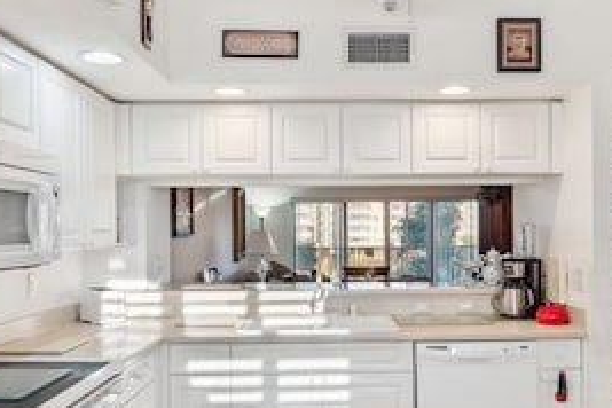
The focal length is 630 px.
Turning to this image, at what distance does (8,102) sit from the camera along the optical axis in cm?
236

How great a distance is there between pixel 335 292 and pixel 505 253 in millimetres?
1098

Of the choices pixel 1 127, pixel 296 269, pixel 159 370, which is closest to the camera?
pixel 1 127

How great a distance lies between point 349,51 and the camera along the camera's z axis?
326cm

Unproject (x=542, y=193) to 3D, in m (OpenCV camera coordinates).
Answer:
(1.40, -0.05, 3.67)

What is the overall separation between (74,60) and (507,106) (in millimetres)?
2186

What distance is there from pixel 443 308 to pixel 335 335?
0.89 metres

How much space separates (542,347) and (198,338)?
1.71 m

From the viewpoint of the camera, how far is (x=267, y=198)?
196 inches

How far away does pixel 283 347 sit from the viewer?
311 centimetres

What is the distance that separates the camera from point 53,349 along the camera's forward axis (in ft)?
8.73

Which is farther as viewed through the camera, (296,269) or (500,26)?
(296,269)

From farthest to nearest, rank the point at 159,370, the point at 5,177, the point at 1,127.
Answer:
the point at 159,370, the point at 1,127, the point at 5,177

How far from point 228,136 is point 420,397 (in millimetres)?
1701

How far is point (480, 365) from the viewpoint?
3055mm

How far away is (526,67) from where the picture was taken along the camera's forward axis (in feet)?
10.5

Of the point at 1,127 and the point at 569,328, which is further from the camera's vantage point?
the point at 569,328

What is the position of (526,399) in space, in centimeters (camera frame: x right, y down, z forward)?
(109, 98, 305)

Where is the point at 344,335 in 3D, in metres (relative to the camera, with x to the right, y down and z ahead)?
(0.20, 0.65, 3.09)

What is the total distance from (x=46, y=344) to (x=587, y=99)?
9.23 ft

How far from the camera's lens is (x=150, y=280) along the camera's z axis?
373 cm

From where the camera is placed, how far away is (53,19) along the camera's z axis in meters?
2.24
